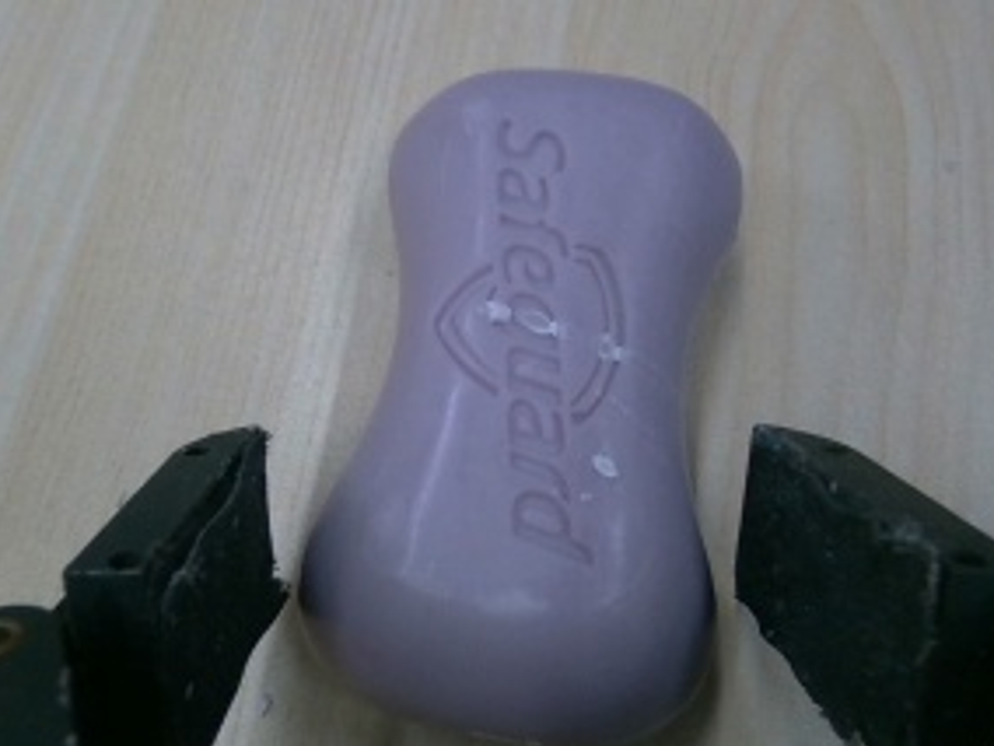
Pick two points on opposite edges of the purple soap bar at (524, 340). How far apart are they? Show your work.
Actual span: about 9.1 cm
Endpoints: (498, 735), (542, 71)
Span in the image = sqrt((542 - 498)^2 + (735 - 71)^2) = 665 px
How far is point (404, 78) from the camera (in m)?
0.15
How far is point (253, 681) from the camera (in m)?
0.11
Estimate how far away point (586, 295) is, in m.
0.10
